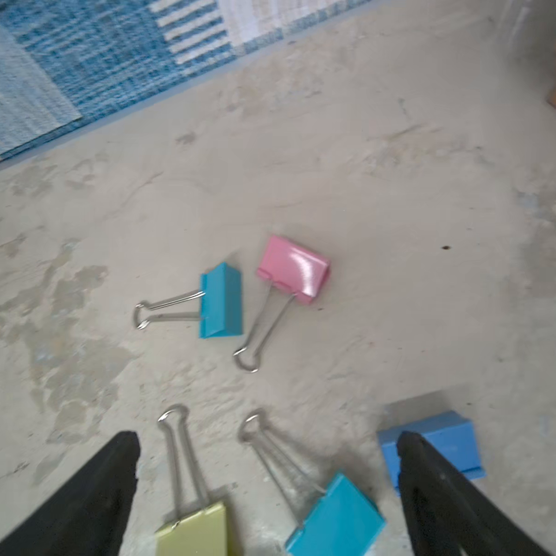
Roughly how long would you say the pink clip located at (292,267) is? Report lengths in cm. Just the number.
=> 5.1
